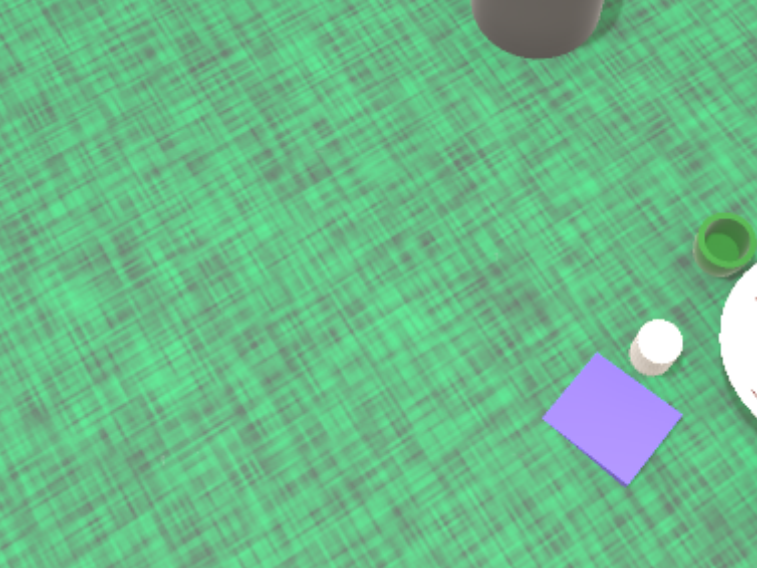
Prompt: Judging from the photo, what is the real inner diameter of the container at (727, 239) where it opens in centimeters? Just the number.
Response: 2.8

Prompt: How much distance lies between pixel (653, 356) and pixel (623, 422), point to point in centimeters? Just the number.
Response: 4.5

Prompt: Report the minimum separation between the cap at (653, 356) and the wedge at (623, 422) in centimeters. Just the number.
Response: 0.7

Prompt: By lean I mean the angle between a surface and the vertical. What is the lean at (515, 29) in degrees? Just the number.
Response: 0

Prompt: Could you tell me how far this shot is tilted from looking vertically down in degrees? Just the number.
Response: 18

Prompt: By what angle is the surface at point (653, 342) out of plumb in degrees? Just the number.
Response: 90

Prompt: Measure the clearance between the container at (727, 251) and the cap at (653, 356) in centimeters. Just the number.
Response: 5.0

